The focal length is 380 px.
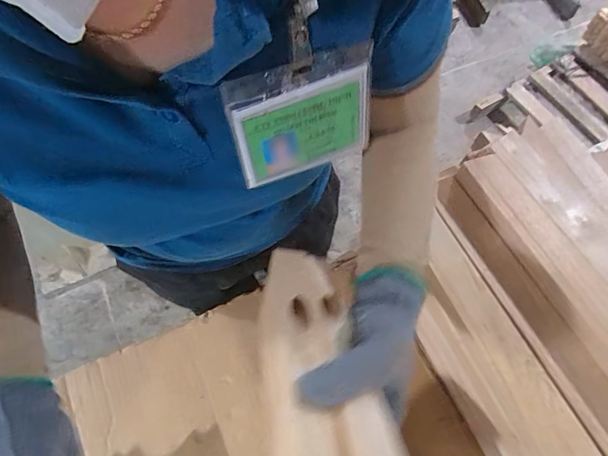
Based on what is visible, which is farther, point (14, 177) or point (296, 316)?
point (296, 316)

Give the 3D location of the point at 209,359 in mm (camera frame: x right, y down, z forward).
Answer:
(-140, 194, 555)

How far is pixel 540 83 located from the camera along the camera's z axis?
180.8cm

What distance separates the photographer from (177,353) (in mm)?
555

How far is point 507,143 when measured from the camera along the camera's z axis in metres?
0.500

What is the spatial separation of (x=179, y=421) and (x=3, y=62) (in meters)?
0.483

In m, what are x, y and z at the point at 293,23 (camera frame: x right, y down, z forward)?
(-0.006, -0.112, 0.206)

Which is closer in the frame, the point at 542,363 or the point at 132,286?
the point at 542,363

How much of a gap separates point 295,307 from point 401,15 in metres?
0.215

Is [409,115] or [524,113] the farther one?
[524,113]

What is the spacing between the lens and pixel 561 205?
1.510 feet

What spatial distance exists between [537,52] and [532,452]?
7.426 ft

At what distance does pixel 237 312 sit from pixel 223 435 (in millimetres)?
169

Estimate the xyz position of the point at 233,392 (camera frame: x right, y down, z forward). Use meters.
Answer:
(-0.100, 0.236, 0.539)

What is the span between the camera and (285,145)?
26.1cm

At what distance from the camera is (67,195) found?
248 mm

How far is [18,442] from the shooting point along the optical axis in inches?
9.24

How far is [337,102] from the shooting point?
0.833 feet

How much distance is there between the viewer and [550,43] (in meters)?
2.095

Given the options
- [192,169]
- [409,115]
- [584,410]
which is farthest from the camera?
[584,410]

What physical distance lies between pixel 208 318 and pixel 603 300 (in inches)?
19.99

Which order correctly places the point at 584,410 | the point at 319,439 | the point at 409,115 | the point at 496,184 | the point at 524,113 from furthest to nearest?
the point at 524,113 → the point at 496,184 → the point at 584,410 → the point at 409,115 → the point at 319,439

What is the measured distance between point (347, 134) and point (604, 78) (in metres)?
2.177
